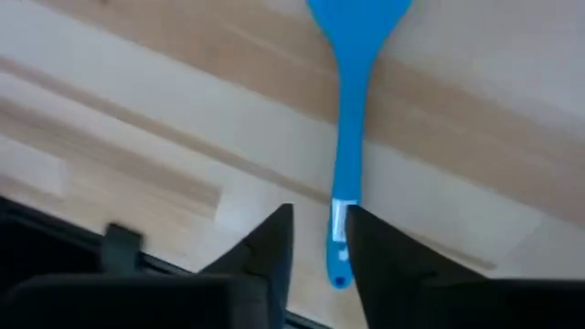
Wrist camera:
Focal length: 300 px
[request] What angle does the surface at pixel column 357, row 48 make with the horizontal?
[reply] approx. 6 degrees
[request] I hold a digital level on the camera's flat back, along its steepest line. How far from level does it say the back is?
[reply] approx. 30 degrees
